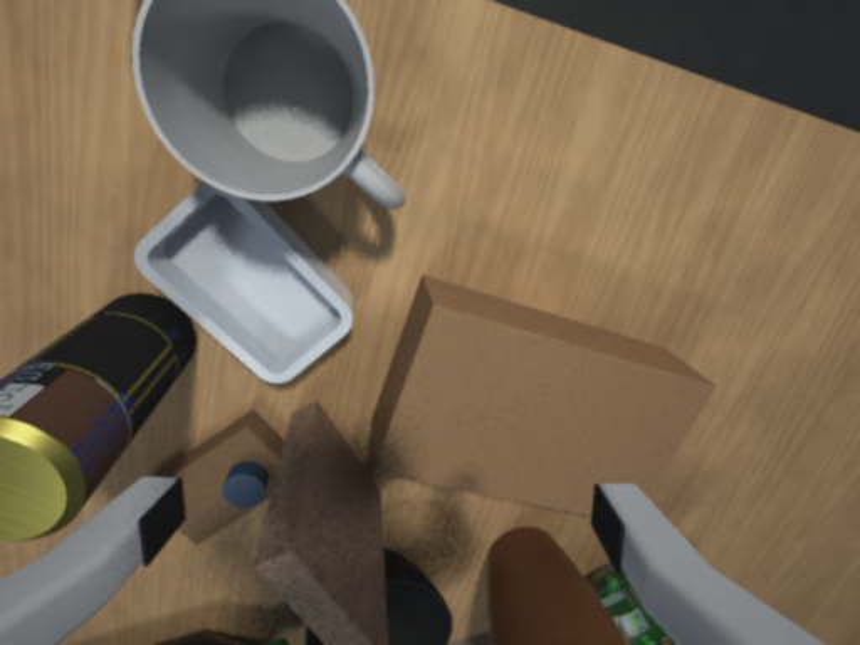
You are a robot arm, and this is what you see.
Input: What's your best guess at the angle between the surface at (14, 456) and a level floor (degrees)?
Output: 0 deg
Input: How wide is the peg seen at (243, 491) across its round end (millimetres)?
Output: 25 mm
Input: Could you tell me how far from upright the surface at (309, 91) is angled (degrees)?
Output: 90 deg
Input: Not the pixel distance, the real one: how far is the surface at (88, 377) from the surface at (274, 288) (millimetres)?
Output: 106 mm
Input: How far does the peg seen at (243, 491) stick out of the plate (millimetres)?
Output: 13 mm
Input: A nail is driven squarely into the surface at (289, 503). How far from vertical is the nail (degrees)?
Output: 90 deg
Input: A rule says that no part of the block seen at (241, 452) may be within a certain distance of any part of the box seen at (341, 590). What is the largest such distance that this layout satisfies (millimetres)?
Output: 13 mm
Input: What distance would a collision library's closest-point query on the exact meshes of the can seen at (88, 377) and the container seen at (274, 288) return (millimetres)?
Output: 13 mm
